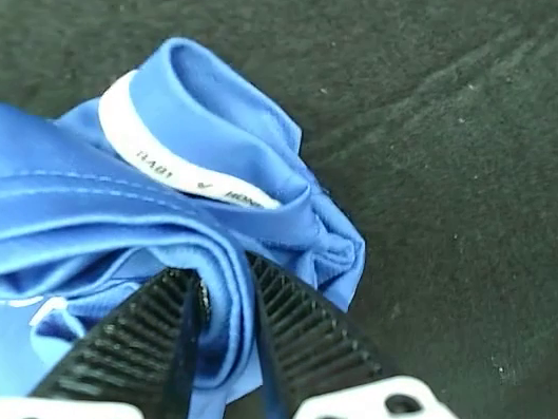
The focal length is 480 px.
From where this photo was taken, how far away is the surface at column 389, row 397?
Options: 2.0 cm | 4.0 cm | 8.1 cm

8.1 cm

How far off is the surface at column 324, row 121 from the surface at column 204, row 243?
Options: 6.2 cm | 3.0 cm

6.2 cm

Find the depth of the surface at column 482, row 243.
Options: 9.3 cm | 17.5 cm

17.5 cm

